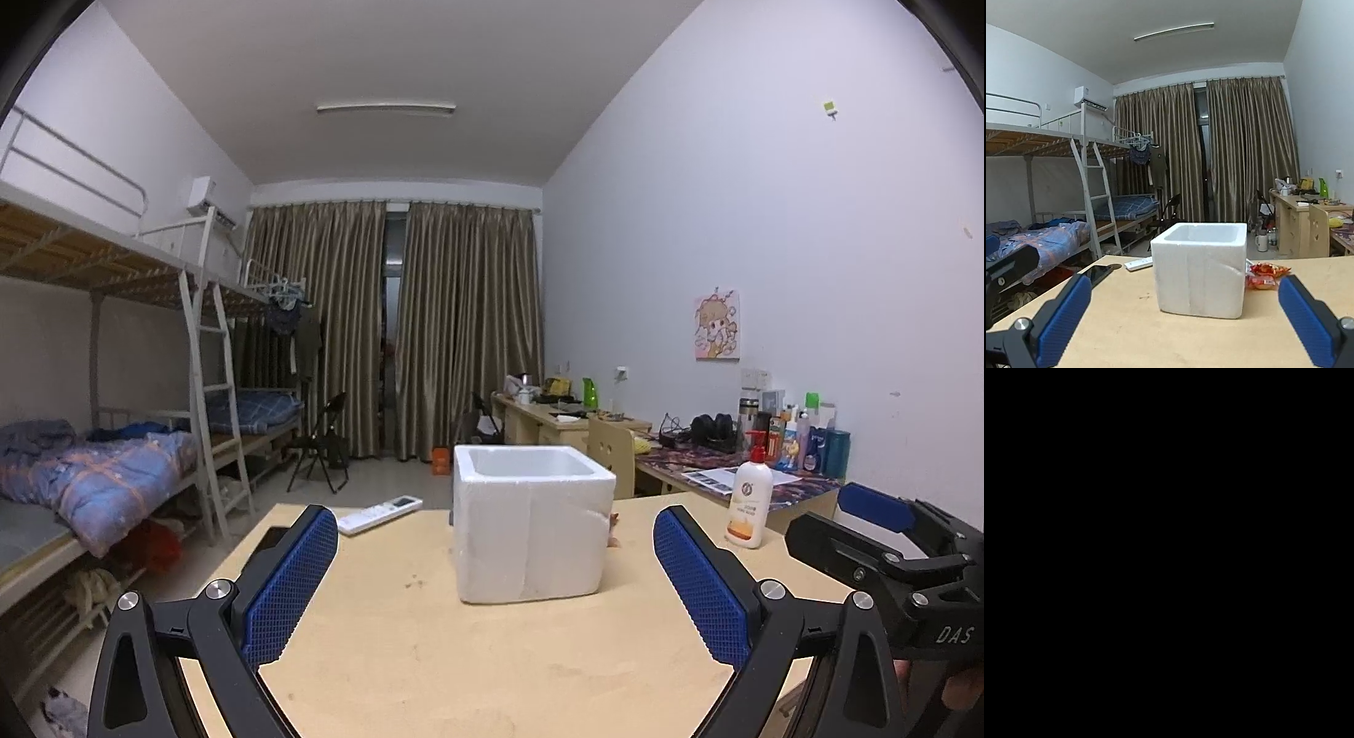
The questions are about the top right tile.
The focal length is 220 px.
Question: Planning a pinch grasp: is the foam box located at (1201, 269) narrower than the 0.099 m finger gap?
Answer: no

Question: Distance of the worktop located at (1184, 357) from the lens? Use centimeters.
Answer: It's about 30.7 cm away.

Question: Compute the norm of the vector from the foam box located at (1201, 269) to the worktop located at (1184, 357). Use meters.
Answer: The distance is about 0.162 m.

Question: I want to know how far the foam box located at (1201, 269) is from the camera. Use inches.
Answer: Depth: 15.7 in.

